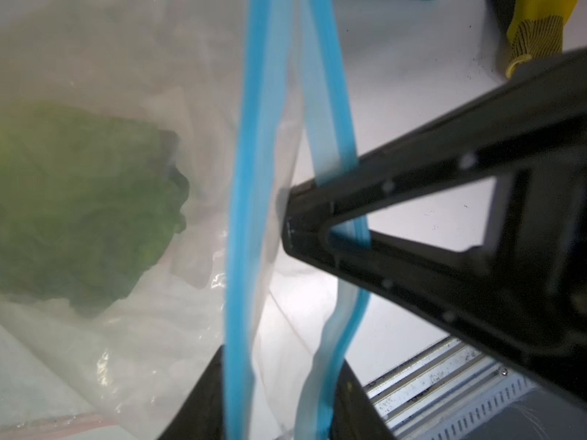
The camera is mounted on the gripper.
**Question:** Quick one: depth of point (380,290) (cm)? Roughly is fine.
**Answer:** approximately 8 centimeters

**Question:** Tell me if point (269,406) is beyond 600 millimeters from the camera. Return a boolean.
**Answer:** false

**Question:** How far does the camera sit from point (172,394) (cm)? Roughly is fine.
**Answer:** approximately 25 centimeters

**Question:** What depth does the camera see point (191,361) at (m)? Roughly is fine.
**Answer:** approximately 0.25 meters

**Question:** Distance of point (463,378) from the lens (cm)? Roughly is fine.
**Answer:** approximately 35 centimeters

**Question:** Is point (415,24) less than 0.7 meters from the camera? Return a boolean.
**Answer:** true

